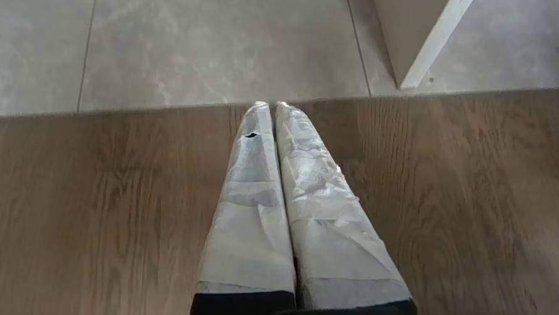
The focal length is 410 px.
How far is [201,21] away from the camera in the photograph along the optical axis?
92.1cm

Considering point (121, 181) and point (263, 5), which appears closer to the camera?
point (121, 181)

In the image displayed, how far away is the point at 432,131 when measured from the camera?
842 mm

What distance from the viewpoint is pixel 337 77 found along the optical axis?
88.2 cm

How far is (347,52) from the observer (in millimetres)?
911

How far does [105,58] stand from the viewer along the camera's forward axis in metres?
0.86

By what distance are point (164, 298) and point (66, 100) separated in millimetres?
457

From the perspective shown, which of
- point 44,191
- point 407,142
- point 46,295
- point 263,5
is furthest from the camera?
point 263,5

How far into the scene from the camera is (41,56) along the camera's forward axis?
0.85 metres

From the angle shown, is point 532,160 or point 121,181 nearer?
point 121,181

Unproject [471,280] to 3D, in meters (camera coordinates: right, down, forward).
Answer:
(0.318, 0.204, 0.732)

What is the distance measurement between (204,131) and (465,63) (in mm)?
578

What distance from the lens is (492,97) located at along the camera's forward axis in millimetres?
885

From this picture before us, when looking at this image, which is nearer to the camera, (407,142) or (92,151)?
(92,151)

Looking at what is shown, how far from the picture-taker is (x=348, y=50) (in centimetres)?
91.3

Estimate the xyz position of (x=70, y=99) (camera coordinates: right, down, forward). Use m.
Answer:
(-0.439, -0.122, 0.811)

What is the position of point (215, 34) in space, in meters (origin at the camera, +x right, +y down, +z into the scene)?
(-0.148, -0.280, 0.908)

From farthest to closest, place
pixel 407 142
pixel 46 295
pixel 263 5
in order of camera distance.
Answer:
1. pixel 263 5
2. pixel 407 142
3. pixel 46 295

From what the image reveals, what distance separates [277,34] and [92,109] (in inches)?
17.18

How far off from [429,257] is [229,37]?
59.9cm

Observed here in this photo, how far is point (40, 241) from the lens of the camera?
688mm

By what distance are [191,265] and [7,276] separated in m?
0.32

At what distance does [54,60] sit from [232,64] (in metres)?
0.40
